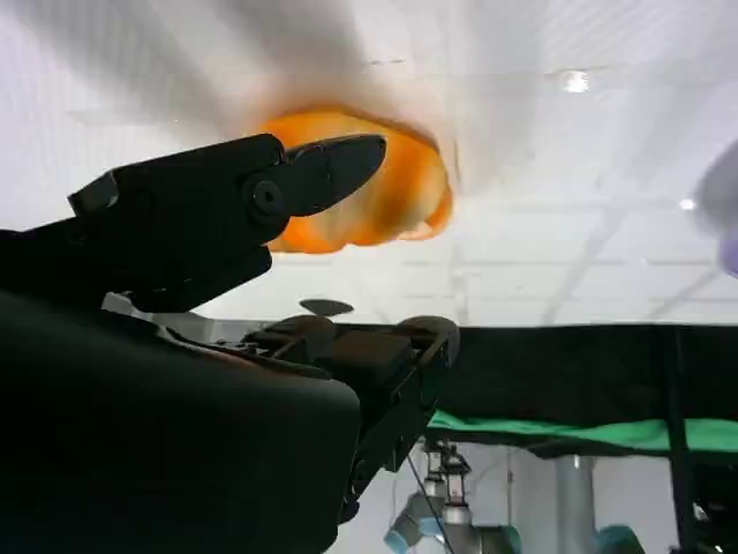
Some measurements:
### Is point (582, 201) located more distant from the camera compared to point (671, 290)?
no

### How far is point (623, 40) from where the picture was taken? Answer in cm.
13.7 cm

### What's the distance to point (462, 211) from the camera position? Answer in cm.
25.8 cm

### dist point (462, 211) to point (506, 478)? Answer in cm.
159.2 cm

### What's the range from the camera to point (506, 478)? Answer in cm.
159.8 cm

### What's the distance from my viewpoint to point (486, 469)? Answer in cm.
161.4 cm

